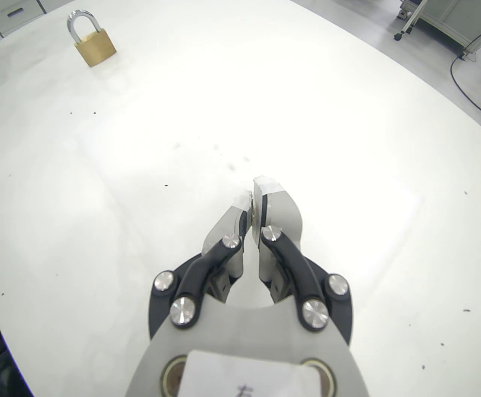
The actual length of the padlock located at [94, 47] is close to 65 millimetres.
